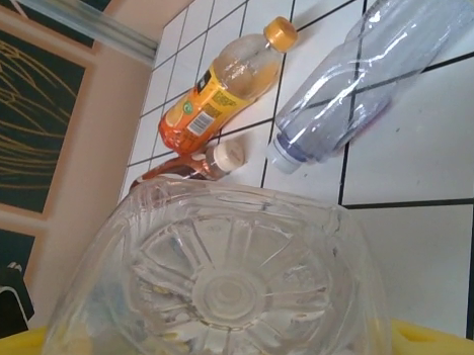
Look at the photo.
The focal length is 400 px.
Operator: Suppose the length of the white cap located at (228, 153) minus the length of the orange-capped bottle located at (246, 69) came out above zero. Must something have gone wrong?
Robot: Yes
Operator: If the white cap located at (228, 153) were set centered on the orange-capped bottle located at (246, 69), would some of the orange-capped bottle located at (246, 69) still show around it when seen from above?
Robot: Yes
